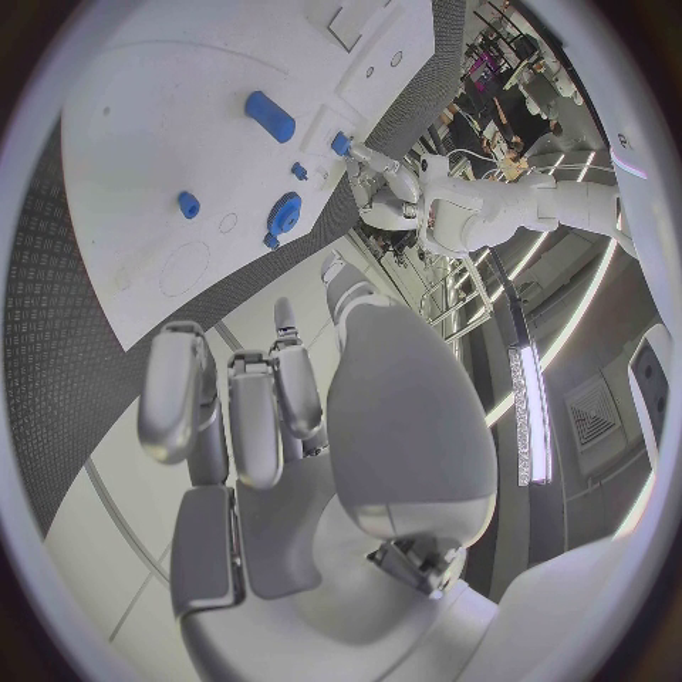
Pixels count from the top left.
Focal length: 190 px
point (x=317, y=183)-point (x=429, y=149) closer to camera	point (x=317, y=183)
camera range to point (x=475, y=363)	2440 mm
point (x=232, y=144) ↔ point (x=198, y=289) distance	160 mm
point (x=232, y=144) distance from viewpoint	111 mm
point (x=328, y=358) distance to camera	1287 mm
